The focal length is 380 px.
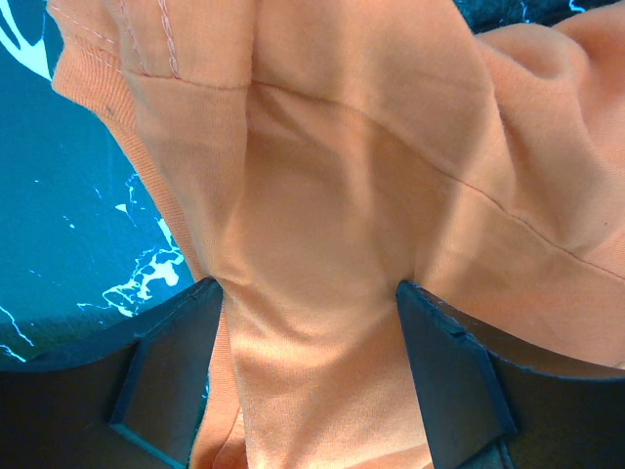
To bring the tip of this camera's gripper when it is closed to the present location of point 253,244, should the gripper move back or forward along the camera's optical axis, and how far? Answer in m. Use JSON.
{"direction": "back", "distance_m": 0.022}

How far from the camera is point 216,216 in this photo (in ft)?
0.393

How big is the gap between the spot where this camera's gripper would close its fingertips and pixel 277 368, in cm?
3.5

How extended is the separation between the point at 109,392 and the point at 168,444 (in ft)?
0.122

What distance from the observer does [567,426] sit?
0.175 ft

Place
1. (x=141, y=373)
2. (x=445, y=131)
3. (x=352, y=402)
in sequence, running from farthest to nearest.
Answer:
(x=352, y=402)
(x=445, y=131)
(x=141, y=373)

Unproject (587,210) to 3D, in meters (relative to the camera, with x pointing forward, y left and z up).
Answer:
(0.113, -0.082, 0.008)

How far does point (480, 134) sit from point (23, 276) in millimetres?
177

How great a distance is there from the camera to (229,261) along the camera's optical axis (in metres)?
0.129

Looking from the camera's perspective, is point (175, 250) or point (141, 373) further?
point (175, 250)

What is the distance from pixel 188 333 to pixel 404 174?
3.19 inches

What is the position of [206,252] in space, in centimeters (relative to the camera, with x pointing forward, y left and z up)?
(12.8, 3.6, -0.5)

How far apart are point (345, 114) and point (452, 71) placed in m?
0.030

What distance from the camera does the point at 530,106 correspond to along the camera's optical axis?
100mm

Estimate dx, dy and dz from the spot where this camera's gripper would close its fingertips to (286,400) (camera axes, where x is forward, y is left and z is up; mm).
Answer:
(7, 9, -47)

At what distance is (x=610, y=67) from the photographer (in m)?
0.103

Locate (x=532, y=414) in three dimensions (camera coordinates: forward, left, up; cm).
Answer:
(5.7, -3.3, -2.7)

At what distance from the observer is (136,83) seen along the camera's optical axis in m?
0.103

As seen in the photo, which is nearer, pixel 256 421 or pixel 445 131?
pixel 445 131

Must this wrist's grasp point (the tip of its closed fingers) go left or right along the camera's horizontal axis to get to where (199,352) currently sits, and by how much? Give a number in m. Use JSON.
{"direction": "left", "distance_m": 0.034}

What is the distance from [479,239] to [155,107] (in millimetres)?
109

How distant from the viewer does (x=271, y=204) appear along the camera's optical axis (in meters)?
0.124

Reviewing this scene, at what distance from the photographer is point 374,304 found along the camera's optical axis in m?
0.143

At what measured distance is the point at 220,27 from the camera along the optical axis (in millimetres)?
91

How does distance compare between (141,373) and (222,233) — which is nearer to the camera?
(141,373)

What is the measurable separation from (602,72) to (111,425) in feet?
0.476

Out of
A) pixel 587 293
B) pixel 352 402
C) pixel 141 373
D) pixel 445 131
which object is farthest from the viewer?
pixel 352 402
